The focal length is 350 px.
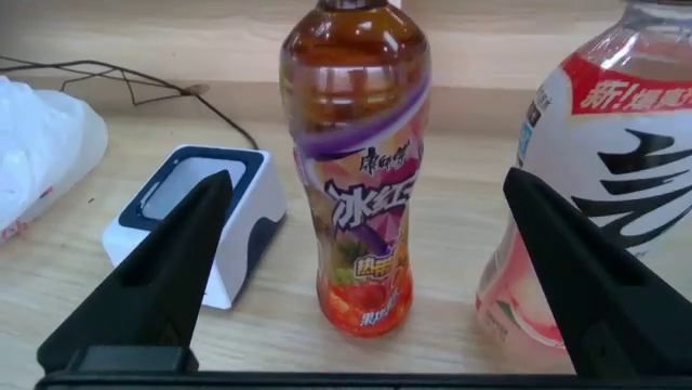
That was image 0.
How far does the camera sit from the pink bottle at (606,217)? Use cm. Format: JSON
{"value_cm": 12.6}
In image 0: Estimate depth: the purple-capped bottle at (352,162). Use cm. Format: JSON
{"value_cm": 14.0}
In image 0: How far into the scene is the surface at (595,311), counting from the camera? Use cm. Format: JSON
{"value_cm": 7.8}
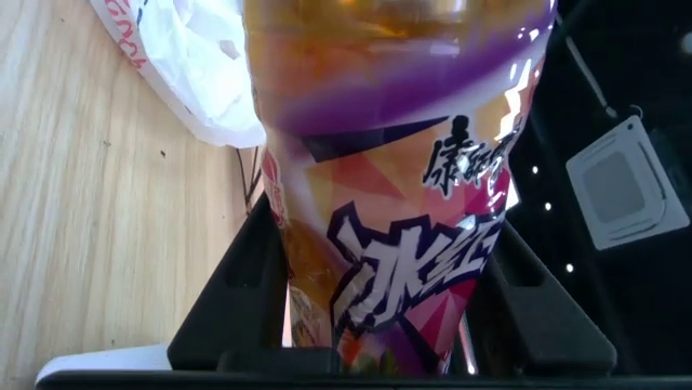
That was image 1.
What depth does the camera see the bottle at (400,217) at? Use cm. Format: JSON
{"value_cm": 6.7}
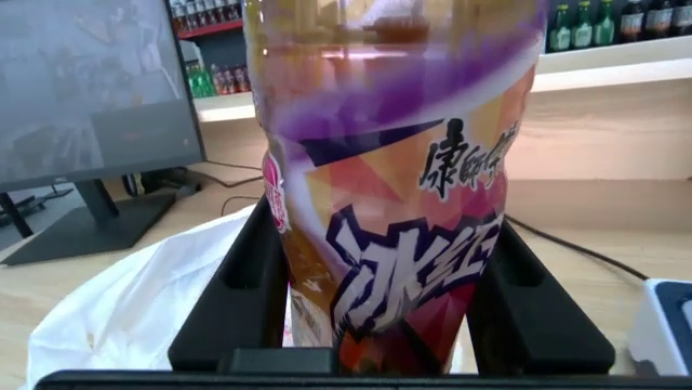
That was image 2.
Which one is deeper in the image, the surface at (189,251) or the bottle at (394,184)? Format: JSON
{"value": "surface at (189,251)"}
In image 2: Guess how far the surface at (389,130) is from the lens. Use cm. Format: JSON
{"value_cm": 5.9}
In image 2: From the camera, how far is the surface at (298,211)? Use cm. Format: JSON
{"value_cm": 7.3}
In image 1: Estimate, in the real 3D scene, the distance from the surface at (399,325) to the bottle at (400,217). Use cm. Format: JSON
{"value_cm": 3.0}
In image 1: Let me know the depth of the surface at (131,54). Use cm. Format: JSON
{"value_cm": 20.4}
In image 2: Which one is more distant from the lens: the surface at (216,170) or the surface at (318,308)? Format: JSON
{"value": "surface at (216,170)"}
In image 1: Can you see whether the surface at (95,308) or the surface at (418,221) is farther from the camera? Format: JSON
{"value": "surface at (95,308)"}
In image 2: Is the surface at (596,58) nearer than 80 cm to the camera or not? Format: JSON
{"value": true}
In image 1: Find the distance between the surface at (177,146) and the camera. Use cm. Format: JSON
{"value_cm": 27.1}
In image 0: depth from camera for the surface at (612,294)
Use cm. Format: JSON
{"value_cm": 7.4}
